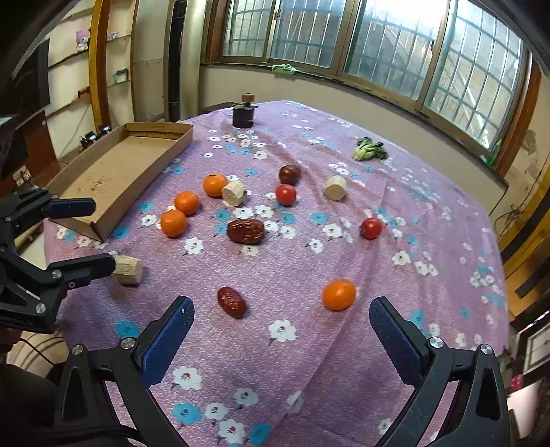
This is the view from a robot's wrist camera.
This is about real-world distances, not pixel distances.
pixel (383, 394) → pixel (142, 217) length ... 35.2 centimeters
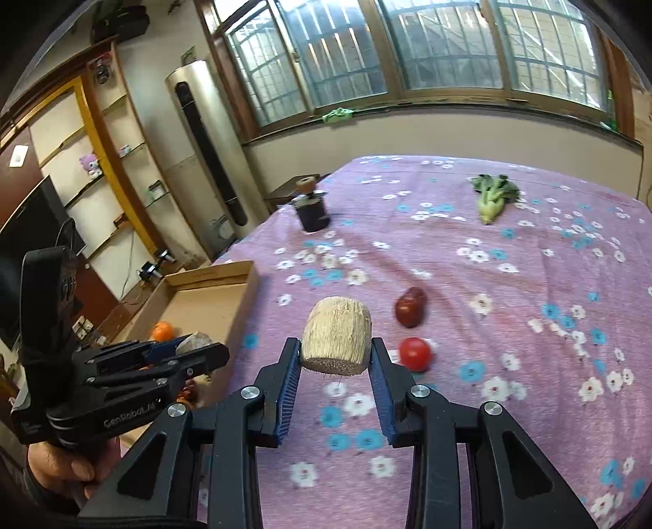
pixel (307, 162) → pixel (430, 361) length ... 173.8 centimeters
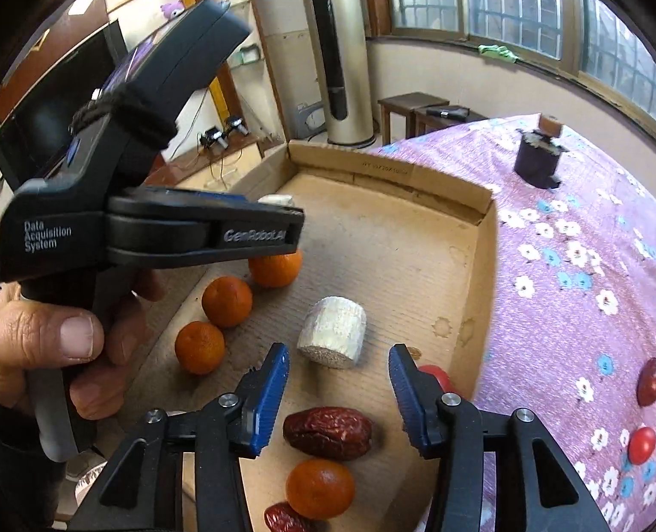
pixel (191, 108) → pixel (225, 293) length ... 193.8 centimeters
